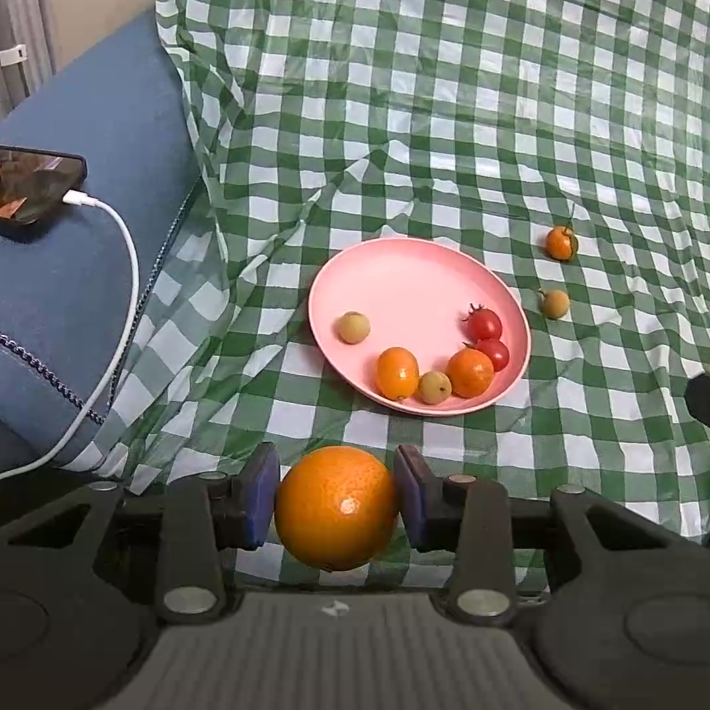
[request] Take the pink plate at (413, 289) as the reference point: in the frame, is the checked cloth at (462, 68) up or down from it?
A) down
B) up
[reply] B
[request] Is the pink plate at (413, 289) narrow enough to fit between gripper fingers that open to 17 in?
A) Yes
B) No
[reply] A
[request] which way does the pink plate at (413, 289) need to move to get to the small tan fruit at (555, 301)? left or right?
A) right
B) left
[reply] A
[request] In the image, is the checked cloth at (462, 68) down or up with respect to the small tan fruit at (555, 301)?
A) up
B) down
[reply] A
